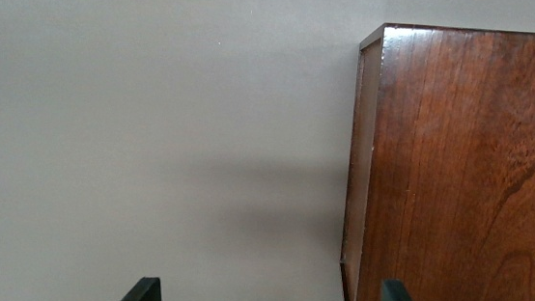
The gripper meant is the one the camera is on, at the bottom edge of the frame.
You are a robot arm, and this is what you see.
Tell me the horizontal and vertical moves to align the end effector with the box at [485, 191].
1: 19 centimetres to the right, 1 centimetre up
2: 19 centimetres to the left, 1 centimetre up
1
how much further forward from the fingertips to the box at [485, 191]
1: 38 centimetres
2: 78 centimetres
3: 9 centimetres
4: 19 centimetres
4
